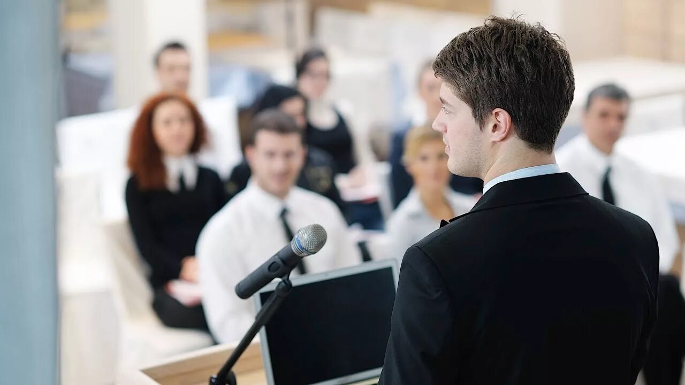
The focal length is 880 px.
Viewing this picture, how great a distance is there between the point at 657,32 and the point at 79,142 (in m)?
3.60

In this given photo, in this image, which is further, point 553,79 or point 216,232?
point 216,232

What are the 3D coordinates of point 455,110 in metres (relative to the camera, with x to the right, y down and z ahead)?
(0.14, -0.10, 1.10)

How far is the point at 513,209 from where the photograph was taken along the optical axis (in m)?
1.08

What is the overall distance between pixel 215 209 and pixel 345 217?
551 millimetres

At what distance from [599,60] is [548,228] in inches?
193

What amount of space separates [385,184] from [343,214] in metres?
0.31

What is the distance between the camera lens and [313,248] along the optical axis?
1.33m

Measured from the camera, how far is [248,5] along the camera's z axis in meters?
8.31

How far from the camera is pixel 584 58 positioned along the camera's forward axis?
18.5 ft

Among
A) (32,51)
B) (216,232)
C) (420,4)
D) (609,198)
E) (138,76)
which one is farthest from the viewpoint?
(420,4)

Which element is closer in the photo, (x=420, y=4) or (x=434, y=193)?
(x=434, y=193)

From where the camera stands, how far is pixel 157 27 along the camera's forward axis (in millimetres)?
5449

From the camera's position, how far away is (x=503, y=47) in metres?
1.06

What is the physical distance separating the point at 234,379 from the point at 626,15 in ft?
15.9

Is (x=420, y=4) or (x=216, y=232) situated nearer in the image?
(x=216, y=232)

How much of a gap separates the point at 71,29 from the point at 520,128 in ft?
23.4

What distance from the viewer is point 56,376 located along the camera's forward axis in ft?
3.21

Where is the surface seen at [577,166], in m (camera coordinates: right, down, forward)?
(0.88, -0.10, 3.29)

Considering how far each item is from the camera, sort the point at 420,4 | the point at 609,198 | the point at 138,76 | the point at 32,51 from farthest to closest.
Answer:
the point at 420,4, the point at 138,76, the point at 609,198, the point at 32,51

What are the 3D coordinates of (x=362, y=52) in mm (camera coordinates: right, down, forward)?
(167, -1200, 7520)

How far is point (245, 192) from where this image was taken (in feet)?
9.43

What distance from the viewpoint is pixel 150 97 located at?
3.49 m
